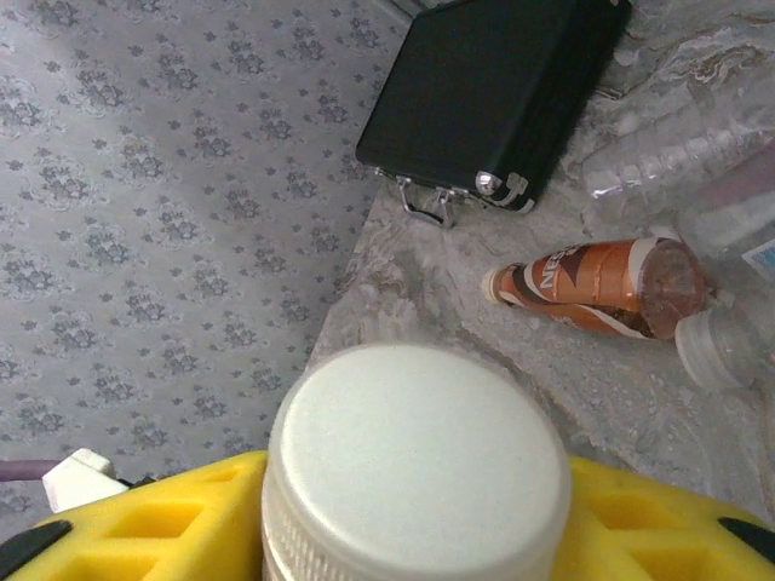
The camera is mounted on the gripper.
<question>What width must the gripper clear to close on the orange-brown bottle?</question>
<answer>2.1 in</answer>
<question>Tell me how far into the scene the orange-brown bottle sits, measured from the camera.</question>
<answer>10.2 in</answer>
